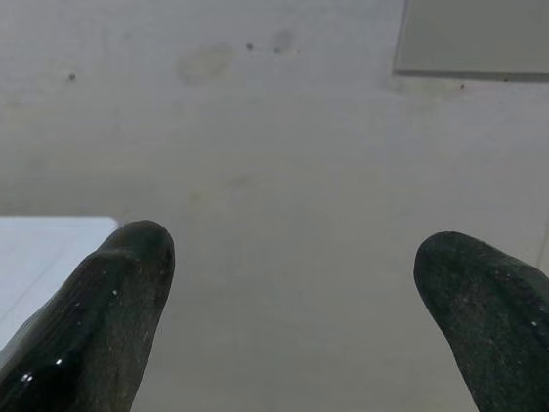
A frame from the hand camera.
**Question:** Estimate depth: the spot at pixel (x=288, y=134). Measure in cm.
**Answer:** About 56.1 centimetres.

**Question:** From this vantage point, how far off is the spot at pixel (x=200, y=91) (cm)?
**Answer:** It's roughly 53.6 centimetres from the lens.

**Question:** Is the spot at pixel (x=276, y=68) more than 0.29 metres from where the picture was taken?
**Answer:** yes

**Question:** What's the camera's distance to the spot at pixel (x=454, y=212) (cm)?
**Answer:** 61.5 centimetres, roughly.

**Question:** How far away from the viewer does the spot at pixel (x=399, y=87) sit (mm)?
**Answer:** About 531 millimetres from the camera.

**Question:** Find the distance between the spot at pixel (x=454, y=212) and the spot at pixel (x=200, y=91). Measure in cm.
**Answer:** My estimate is 41.8 centimetres.

